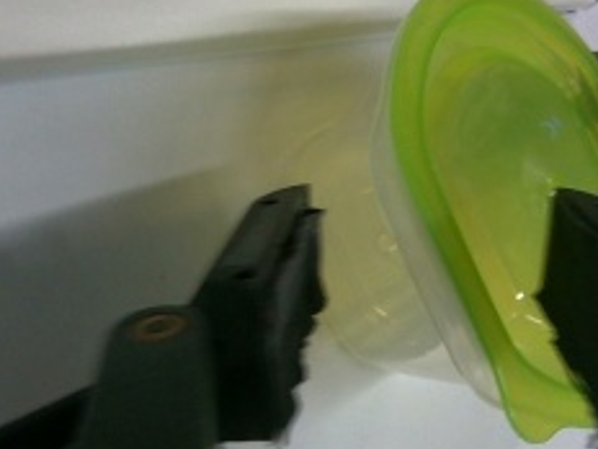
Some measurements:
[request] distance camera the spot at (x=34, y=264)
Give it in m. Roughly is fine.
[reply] 0.12 meters
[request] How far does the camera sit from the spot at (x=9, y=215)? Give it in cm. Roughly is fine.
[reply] 12 centimeters
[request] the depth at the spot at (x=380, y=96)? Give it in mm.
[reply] 185 millimeters
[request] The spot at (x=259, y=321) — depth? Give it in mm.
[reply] 74 millimeters
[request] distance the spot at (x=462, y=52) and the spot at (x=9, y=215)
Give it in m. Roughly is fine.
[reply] 0.09 meters
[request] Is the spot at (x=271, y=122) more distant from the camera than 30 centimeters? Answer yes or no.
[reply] no
